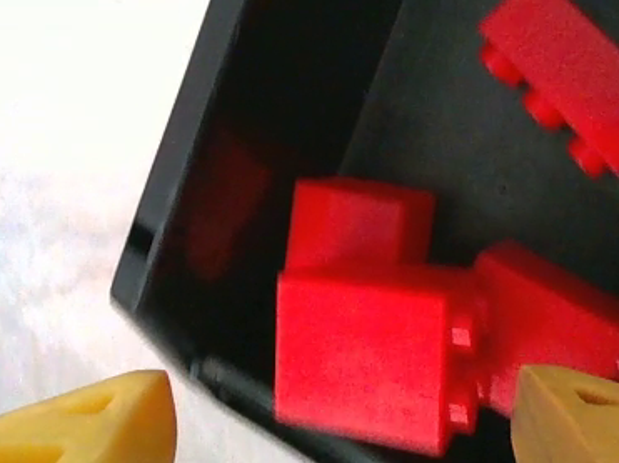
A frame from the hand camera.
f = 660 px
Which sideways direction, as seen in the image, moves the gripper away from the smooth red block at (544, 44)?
Left.
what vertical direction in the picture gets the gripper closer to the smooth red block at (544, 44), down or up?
Up.
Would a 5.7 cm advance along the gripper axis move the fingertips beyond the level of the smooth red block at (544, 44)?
No.
